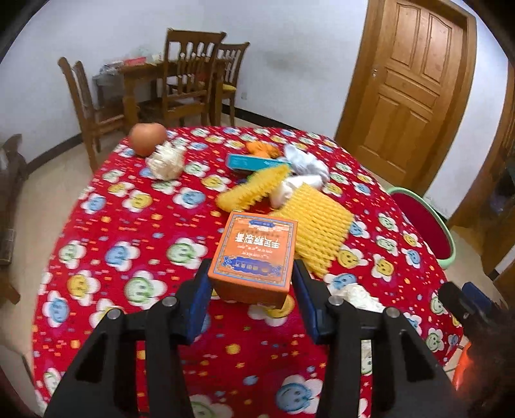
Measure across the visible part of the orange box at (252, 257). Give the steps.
Physical size ≈ 4.3 cm
Endpoints: (215, 252), (292, 264)
Size in the image = √((292 − 215)² + (264 − 252)²) = 78 px
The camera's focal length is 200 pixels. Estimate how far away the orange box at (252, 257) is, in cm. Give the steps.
Distance = focal length × physical size / size in the image = 200 × 4.3 / 78 = 11.0 cm
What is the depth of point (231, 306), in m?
0.155
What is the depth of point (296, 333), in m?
0.142
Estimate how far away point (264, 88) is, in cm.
178.3
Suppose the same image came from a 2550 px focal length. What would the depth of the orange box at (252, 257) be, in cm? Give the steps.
Distance = focal length × physical size / size in the image = 2550 × 4.3 / 78 = 140.6 cm
